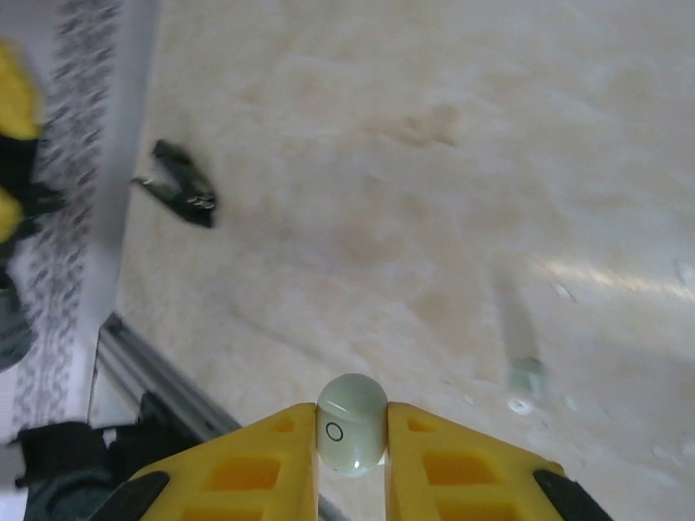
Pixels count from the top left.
What is the distance between the camera and the spot at (x=101, y=52), in centimeters?
roughly 61.5 cm
What is the distance between the camera and the spot at (x=640, y=361), in centimeters?
roughly 18.8 cm
The spot at (x=397, y=205): less than 40 cm from camera? Reply YES or NO.
YES
